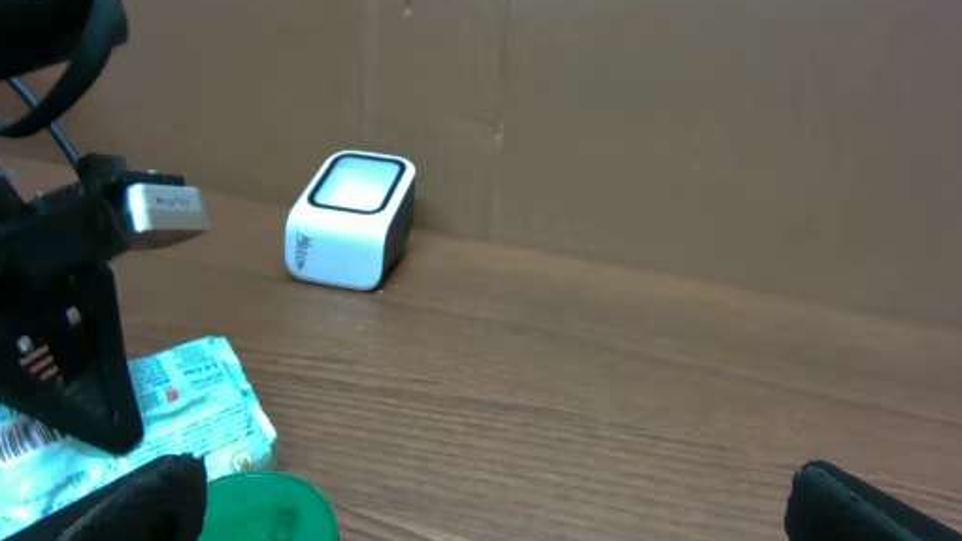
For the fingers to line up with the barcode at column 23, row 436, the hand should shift 19 cm to the left.
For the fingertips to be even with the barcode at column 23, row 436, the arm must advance 12 cm.
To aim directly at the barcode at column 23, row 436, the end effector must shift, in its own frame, down.
